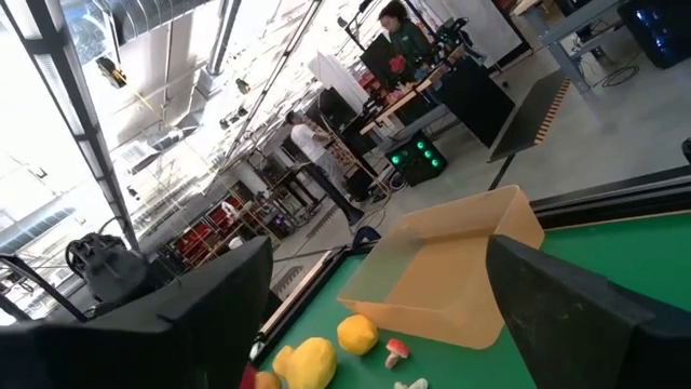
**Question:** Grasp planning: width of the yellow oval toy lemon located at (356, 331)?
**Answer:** roughly 0.05 m

